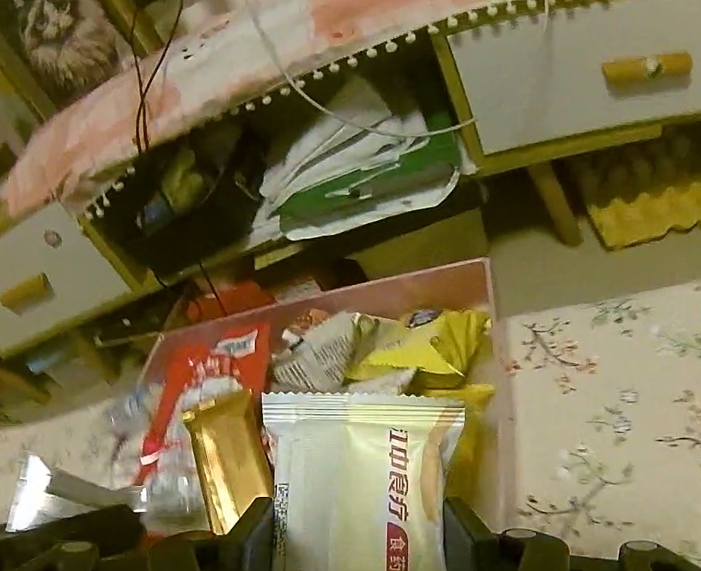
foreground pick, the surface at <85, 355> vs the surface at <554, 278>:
The surface at <554, 278>
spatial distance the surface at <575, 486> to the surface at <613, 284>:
557mm
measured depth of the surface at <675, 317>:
291mm
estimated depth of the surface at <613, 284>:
725mm
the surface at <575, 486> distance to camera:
243mm
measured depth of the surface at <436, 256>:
842mm
